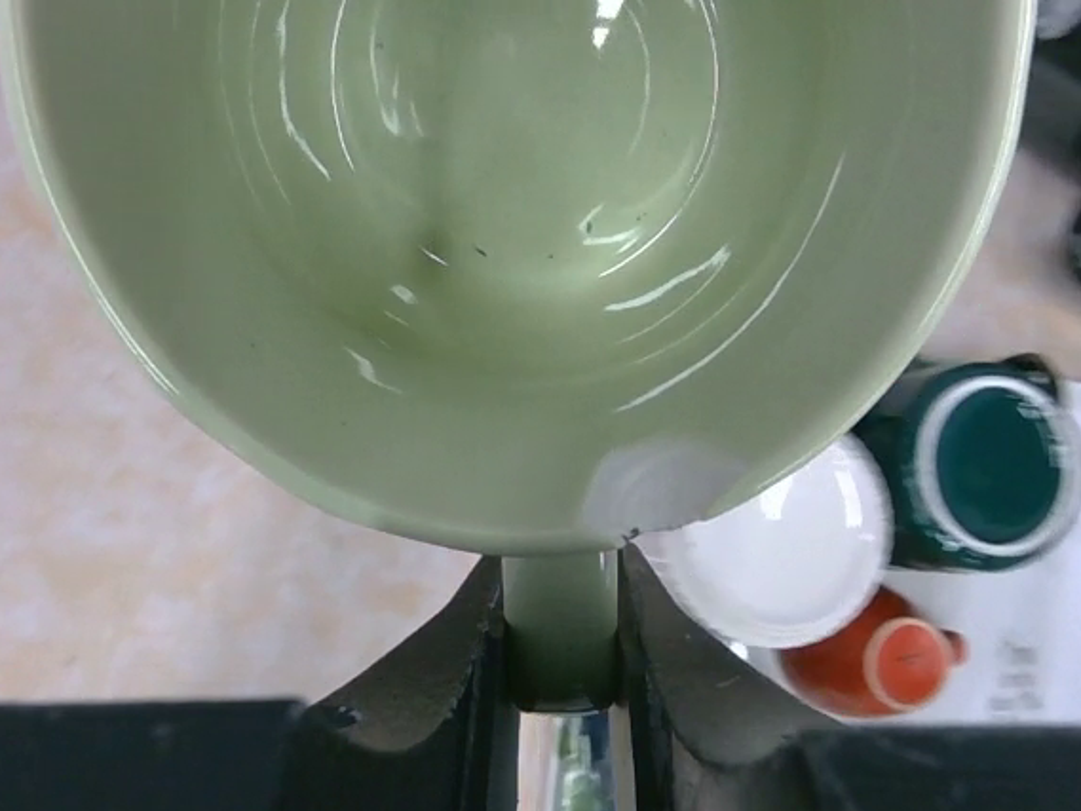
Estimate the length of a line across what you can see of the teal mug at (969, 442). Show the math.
Real span ≈ 8.0 cm
Edge pixels: (948, 365), (1005, 568)
Span in the image = √((1005 − 948)² + (568 − 365)²) = 211 px
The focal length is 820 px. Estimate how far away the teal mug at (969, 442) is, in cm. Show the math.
Distance from the camera = focal length × real span / span in the image = 820 × 8.0 / 211 = 31.1 cm
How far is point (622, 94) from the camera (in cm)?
12.9
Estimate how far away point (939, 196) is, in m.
0.09
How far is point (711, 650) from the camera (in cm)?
9.4
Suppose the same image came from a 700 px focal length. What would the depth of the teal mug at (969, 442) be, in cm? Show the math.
Distance from the camera = focal length × real span / span in the image = 700 × 8.0 / 211 = 26.5 cm
